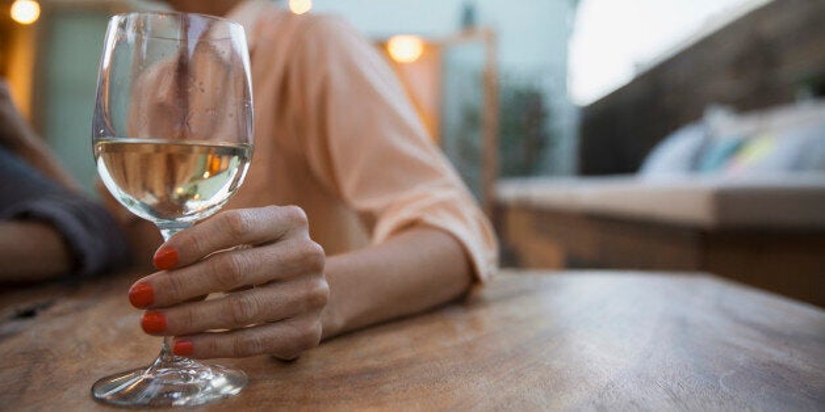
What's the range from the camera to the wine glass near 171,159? Roughly 48.1 centimeters.
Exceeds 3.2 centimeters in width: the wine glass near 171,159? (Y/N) Y
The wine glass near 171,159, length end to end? Around 20.5 centimeters long.
